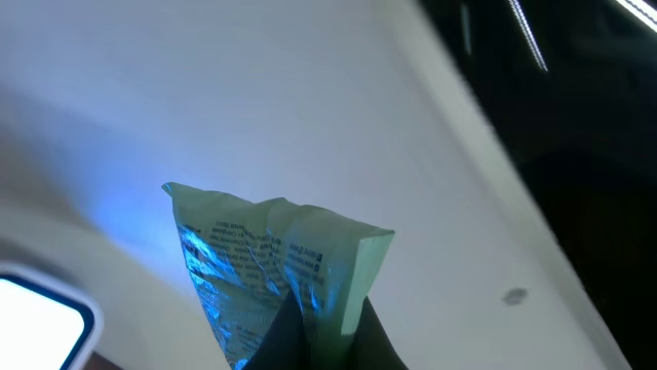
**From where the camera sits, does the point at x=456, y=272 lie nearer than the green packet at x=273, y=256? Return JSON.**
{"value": false}

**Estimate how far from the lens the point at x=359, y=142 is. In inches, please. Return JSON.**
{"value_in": 9.2}

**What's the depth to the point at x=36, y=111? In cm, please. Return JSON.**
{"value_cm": 22.4}

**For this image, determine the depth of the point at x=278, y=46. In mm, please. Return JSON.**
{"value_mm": 209}

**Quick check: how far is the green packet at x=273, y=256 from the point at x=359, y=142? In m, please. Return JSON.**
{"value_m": 0.155}

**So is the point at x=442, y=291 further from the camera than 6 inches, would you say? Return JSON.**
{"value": true}

